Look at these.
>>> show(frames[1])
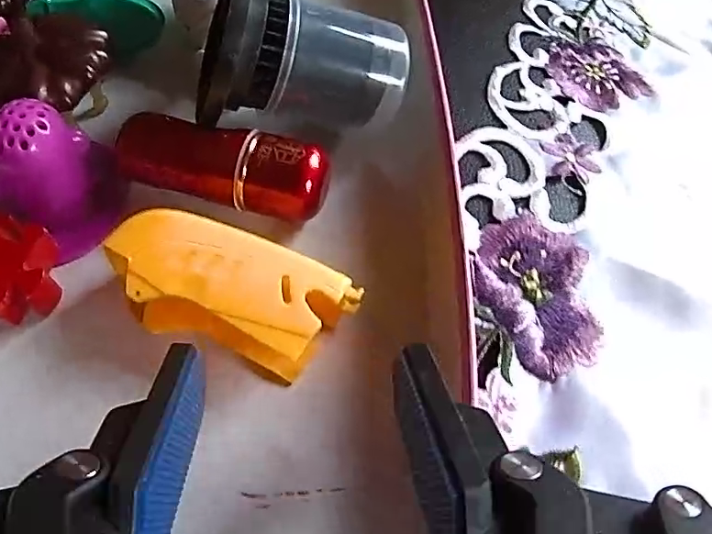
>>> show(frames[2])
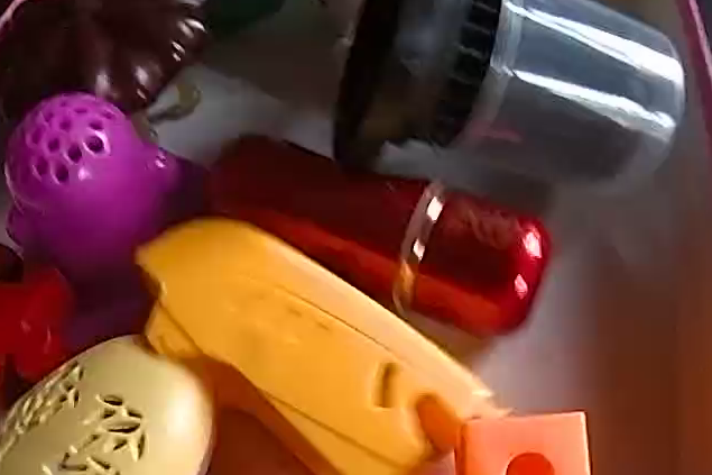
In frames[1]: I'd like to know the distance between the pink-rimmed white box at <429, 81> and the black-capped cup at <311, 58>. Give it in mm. 48
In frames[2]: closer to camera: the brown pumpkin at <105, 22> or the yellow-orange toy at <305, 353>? yellow-orange toy
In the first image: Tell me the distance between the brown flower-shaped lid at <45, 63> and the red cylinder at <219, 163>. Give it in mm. 83
